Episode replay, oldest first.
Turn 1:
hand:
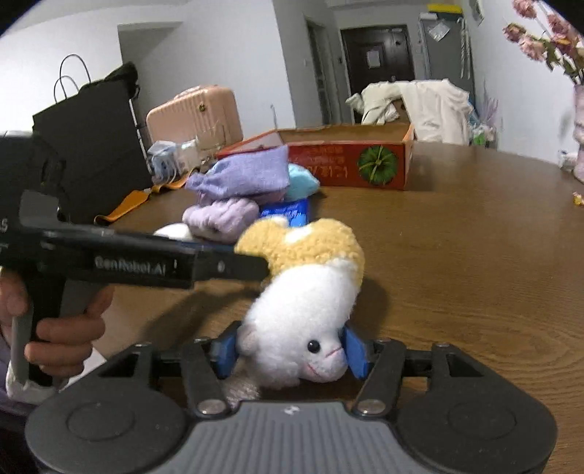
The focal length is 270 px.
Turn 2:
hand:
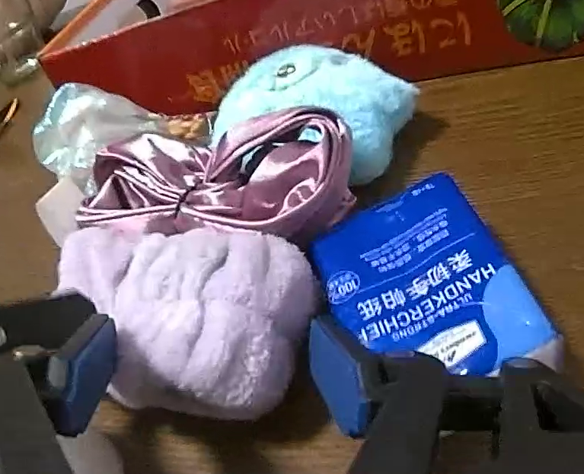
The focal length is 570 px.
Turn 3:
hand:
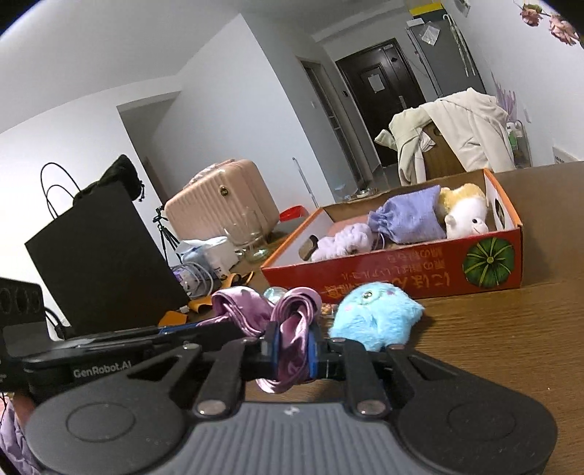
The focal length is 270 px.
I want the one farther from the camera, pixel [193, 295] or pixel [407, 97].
pixel [407, 97]
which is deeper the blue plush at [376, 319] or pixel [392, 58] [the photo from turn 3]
pixel [392, 58]
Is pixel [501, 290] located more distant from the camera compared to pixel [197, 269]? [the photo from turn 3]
no
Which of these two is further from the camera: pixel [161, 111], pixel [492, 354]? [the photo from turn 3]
pixel [161, 111]
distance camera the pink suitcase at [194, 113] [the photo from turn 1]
0.71 metres
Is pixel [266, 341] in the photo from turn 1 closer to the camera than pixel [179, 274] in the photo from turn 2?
yes
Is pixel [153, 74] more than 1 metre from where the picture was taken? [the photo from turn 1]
yes
